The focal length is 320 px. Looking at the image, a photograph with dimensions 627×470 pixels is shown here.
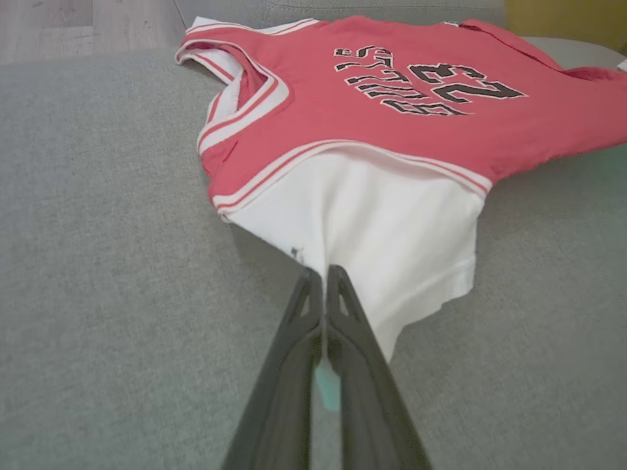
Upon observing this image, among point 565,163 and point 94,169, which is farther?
point 565,163

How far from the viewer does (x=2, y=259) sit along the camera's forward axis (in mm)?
163

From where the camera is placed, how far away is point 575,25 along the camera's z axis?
23.82 inches

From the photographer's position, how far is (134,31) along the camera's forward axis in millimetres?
915

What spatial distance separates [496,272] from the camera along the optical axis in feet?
0.670

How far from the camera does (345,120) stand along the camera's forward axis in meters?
0.223

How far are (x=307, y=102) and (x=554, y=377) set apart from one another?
24.1 cm

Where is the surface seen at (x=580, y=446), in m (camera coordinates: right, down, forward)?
(0.150, 0.119, 0.163)

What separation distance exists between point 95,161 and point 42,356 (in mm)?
120

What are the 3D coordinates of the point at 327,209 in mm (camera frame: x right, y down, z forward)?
(6, -11, 142)

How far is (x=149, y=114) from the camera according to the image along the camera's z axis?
0.768 ft

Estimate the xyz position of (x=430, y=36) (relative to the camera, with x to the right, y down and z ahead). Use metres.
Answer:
(0.134, -0.228, 0.366)

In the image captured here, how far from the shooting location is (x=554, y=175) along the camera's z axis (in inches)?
10.31

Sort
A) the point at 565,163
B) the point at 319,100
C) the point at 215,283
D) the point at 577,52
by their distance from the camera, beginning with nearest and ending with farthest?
the point at 215,283 → the point at 319,100 → the point at 565,163 → the point at 577,52

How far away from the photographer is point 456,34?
1.260ft

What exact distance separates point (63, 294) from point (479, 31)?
0.508 m

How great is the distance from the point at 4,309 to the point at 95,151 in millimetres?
108

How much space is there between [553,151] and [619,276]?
0.350 feet

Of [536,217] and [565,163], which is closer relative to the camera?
[536,217]

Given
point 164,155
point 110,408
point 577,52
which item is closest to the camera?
point 110,408

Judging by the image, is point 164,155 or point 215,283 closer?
point 215,283

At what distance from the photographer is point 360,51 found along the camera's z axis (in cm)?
32.1

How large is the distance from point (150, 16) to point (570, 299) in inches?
48.19
